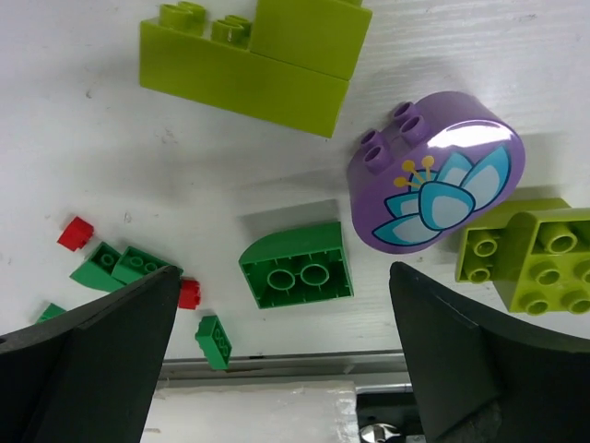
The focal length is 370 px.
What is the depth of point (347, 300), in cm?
20.6
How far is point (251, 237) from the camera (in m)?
0.185
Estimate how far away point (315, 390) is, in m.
0.255
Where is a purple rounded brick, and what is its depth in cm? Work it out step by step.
Pixel: (433, 170)
Edge pixels: (351, 213), (502, 122)
Size in pixels = √((502 - 351)² + (213 - 122)²) = 176 px
Real size ≈ 5.7 cm
Depth = focal length × real size / size in pixels = 370 × 5.7 / 176 = 12.0 cm
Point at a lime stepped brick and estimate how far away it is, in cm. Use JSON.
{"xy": [253, 55], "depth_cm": 10.7}
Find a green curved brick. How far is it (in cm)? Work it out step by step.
Pixel: (300, 269)
Edge pixels: (244, 275), (344, 257)
Size in pixels = √((344 - 244)² + (275 - 257)²) = 102 px
Real size ≈ 4.7 cm
Depth = focal length × real size / size in pixels = 370 × 4.7 / 102 = 17.0 cm
